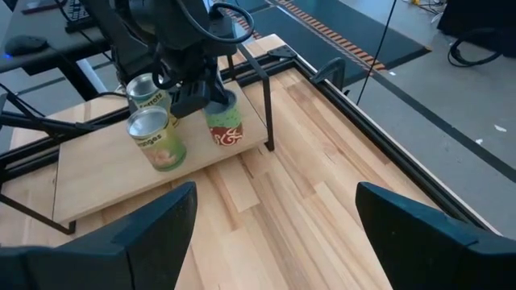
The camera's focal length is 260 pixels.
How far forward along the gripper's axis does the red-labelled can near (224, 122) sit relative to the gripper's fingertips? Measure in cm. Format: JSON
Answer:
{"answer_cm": 33.3}
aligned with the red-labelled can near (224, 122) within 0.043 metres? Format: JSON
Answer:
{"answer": false}
